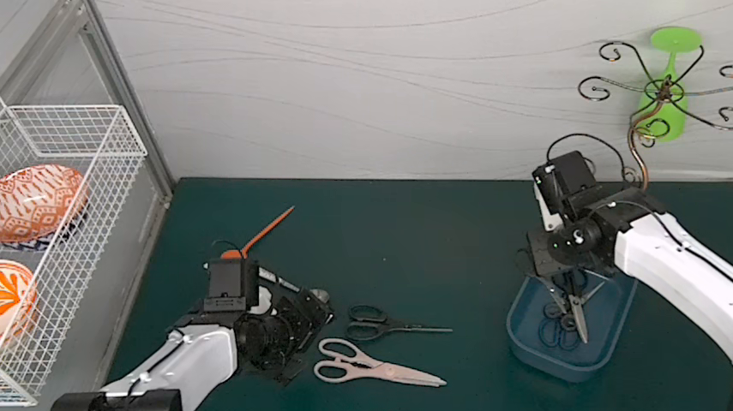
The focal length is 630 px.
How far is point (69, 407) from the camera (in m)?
0.475
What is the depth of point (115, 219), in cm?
74.6
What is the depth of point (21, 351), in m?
0.578
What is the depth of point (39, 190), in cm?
74.5
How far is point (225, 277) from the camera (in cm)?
75.3
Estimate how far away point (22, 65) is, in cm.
82.4
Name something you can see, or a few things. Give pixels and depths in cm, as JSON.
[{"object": "pink kitchen scissors", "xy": [340, 361], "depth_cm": 98.4}, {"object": "large black handled scissors", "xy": [367, 324], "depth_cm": 103.0}, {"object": "copper hook stand rod", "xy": [654, 117], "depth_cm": 95.3}, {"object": "orange wooden spoon", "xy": [270, 228], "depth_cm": 115.9}]
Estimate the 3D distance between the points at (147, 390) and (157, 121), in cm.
78.8
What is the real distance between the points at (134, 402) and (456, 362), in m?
0.564
